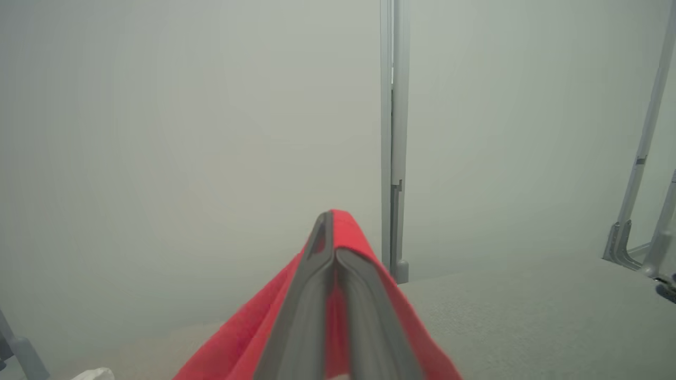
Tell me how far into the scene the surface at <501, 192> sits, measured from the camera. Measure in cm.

82.4

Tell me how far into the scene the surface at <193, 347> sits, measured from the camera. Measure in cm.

38.6

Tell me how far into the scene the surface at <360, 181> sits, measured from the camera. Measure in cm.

70.1

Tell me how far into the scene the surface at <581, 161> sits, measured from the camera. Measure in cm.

86.1

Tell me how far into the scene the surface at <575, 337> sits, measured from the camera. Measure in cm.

34.2

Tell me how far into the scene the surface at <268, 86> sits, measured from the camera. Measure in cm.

57.8

